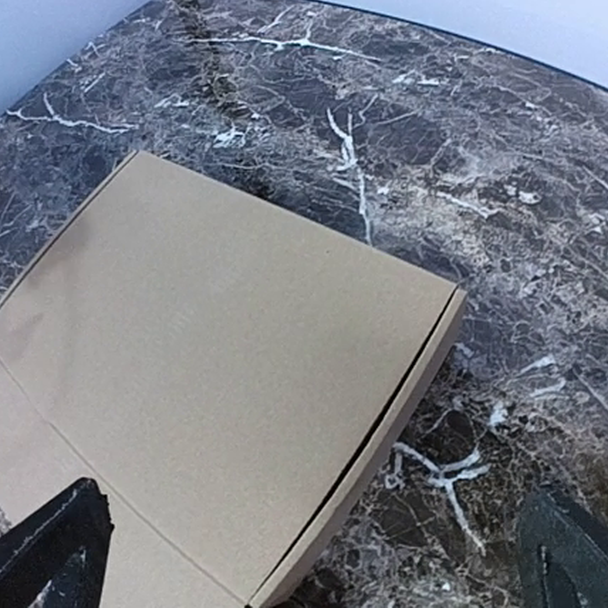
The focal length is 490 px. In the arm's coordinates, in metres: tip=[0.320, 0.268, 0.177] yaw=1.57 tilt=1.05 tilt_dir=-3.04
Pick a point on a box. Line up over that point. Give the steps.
Box: pixel (199, 367)
Going straight down, the gripper lands at: (369, 538)
Offset right in the image ≈ -0.078 m
Offset up in the image ≈ 0.082 m
Image right, in the arm's axes = (cos(yaw), sin(yaw)) = (cos(1.57), sin(1.57)) = (0.001, 1.000)
Image up, in the arm's axes = (-sin(yaw), cos(yaw)) = (-1.000, 0.001)
Move = offset right * image right + offset up * image up = -0.078 * (0.001, 1.000) + 0.082 * (-1.000, 0.001) = (-0.082, -0.078) m
Target = tip + move = (0.320, 0.268) + (-0.082, -0.078) = (0.238, 0.190) m
Length of the move = sqrt((-0.082)^2 + (-0.078)^2) = 0.113 m
Lined up already (within 0.02 m)? 0.113 >= 0.02, so no
